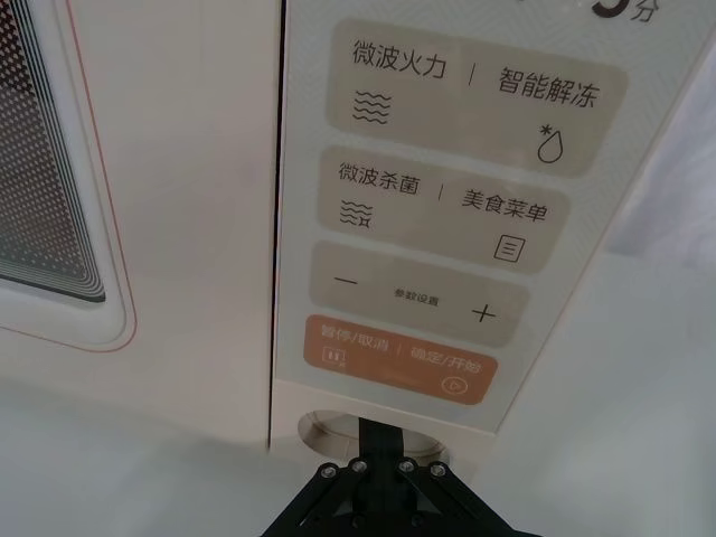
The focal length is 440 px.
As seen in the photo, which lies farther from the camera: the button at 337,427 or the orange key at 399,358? the button
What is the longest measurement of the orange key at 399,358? approximately 2.3 inches
